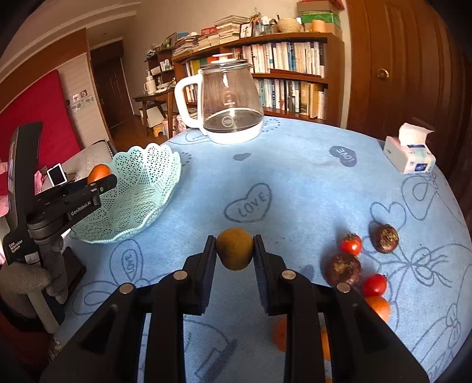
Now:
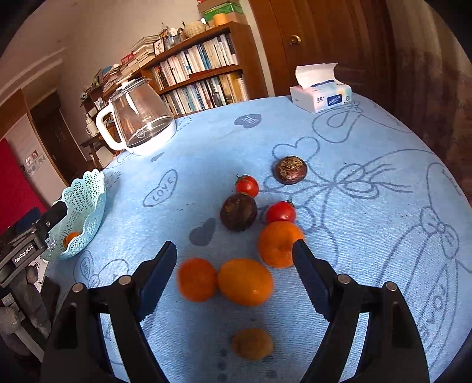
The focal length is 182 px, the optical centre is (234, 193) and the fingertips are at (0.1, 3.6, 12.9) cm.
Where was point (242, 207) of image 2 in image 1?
[352, 271]
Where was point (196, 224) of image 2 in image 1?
[294, 267]
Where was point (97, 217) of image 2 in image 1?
[160, 206]
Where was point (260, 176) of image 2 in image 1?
[359, 233]
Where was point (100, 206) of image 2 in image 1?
[166, 194]
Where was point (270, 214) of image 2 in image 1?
[370, 285]
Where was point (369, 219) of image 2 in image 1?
[422, 303]
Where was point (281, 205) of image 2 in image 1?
[379, 279]
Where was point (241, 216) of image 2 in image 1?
[347, 279]
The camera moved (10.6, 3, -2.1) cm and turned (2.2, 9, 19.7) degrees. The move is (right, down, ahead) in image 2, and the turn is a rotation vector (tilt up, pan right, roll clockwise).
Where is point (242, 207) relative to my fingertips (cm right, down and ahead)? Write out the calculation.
In image 1: (352, 271)
Lens distortion: too large to triangulate
Depth ≈ 17.6 cm
Right of the camera = (x − centre x) × depth ÷ focal length = (242 − 234) × 17.6 ÷ 182 = 0.8 cm
Down from the camera = (y − centre y) × depth ÷ focal length = (207 − 193) × 17.6 ÷ 182 = 1.4 cm
Offset = (right, down, depth) − fingertips = (0.8, 1.4, 17.6) − (0.1, 3.6, 12.9) = (0.7, -2.2, 4.7) cm
Between the fingers? no
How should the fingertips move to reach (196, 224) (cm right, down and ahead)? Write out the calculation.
In image 1: (294, 267)
Lens distortion: too large to triangulate
Depth ≈ 21.0 cm
Right of the camera = (x − centre x) × depth ÷ focal length = (196 − 234) × 21.0 ÷ 182 = -4.4 cm
Down from the camera = (y − centre y) × depth ÷ focal length = (224 − 193) × 21.0 ÷ 182 = 3.6 cm
Offset = (right, down, depth) − fingertips = (-4.4, 3.6, 21.0) − (0.1, 3.6, 12.9) = (-4.5, 0.0, 8.1) cm
Between the fingers? no
